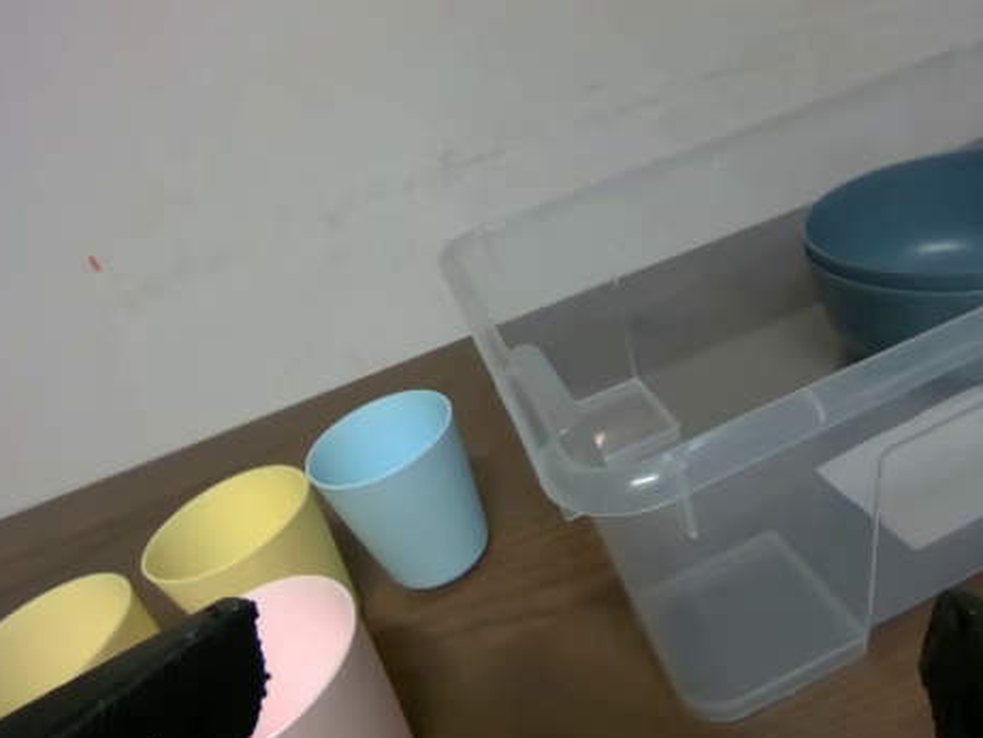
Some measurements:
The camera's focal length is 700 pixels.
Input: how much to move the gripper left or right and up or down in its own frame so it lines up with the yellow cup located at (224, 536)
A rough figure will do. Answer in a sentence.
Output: Move the gripper 18 cm left and 15 cm down.
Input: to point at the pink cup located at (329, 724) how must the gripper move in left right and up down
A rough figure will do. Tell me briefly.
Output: Just 8 cm left and 12 cm down.
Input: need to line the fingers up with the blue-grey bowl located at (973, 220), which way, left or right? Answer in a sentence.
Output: It's right for the blue-grey bowl located at (973, 220).
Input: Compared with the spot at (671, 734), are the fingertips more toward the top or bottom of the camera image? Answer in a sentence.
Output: The fingertips are closer to the top edge than the spot at (671, 734).
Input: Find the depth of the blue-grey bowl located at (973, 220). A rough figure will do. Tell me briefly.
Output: About 44 cm.
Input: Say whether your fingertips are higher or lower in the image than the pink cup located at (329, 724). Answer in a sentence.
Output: In the image, the fingertips appear higher than the pink cup located at (329, 724).
